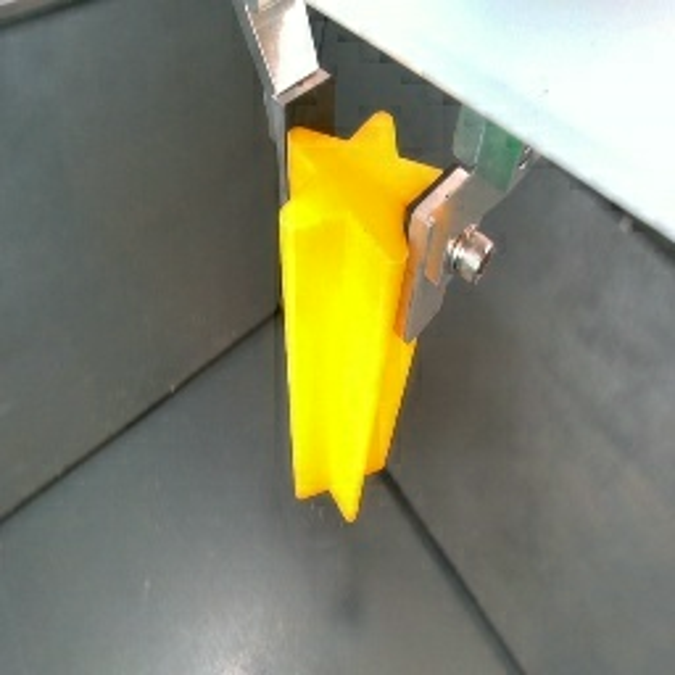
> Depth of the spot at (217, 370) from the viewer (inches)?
14.0
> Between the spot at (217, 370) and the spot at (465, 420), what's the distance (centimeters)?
20.4
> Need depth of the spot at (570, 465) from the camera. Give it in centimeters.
25.9
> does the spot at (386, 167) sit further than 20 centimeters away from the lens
No
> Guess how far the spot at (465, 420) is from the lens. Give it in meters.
0.291
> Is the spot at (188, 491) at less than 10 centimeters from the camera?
No
